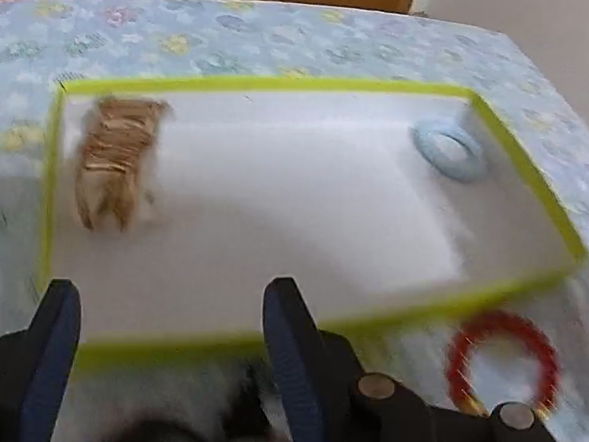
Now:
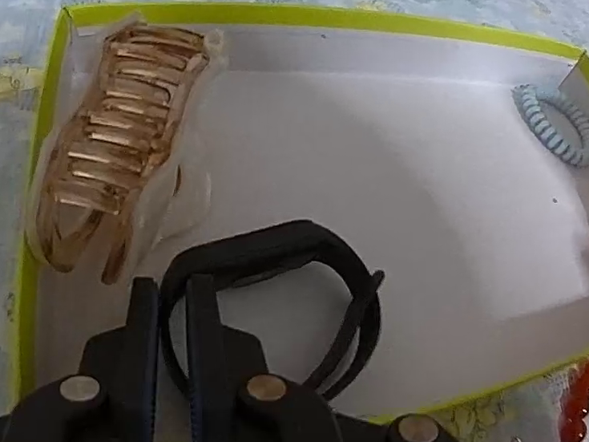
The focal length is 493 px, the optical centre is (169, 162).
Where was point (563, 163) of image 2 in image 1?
[453, 180]
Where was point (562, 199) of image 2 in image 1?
[448, 207]
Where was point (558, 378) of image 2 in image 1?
[439, 332]
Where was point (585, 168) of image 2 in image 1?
[473, 182]
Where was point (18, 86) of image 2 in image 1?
[26, 140]
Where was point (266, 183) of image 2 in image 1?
[203, 202]
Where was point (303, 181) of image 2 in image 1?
[230, 200]
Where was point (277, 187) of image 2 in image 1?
[211, 204]
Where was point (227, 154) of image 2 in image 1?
[176, 184]
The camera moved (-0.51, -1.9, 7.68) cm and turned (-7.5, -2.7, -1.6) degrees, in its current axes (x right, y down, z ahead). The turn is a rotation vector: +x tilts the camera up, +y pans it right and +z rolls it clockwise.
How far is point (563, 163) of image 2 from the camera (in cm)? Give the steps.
In image 1: (453, 180)
Lens distortion: too large to triangulate
Depth by eye ≈ 18.6 cm
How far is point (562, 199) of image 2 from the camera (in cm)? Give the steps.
In image 1: (448, 207)
Lens distortion: too large to triangulate
Depth by eye ≈ 17.3 cm
